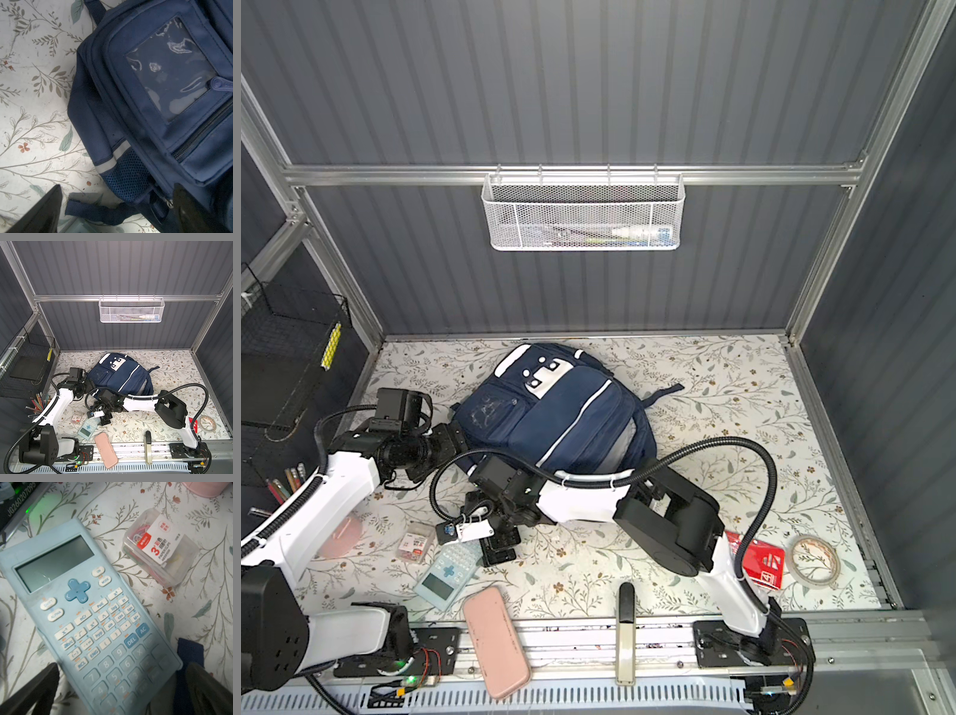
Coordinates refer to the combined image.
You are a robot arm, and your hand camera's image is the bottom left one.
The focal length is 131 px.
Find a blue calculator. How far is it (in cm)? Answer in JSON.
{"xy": [86, 613], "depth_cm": 10.5}
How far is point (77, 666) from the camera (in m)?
0.096
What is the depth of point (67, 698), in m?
0.105
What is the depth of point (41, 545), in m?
0.113
